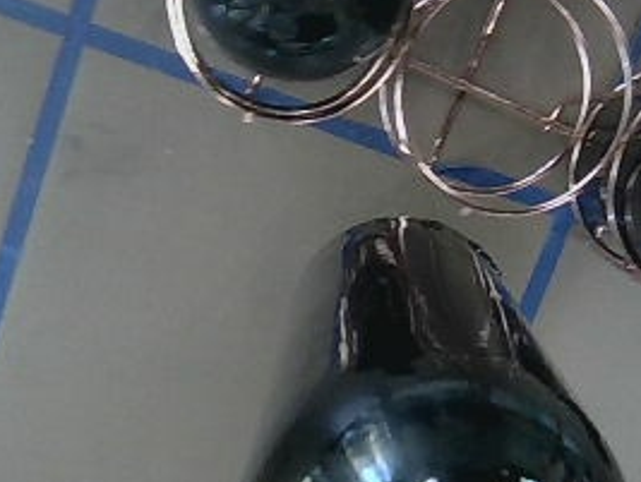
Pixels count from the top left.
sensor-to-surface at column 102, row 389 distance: 0.53 m
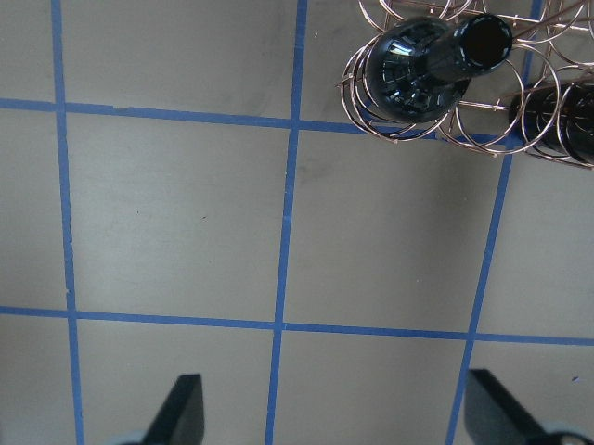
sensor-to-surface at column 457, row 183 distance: 0.48 m
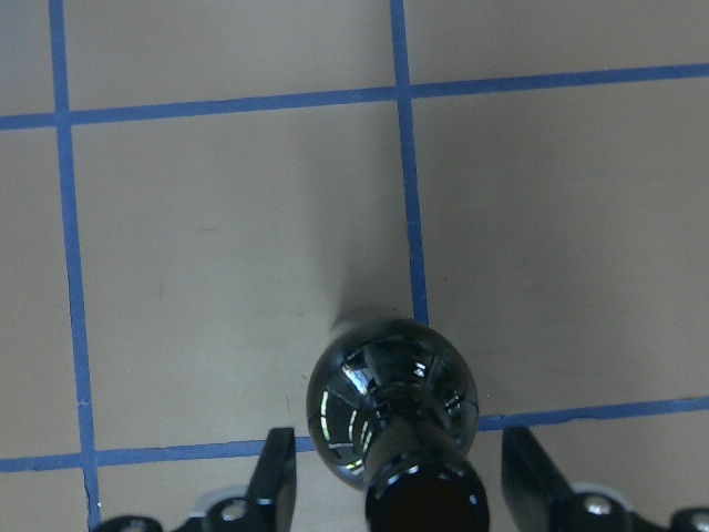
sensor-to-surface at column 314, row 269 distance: 0.36 m
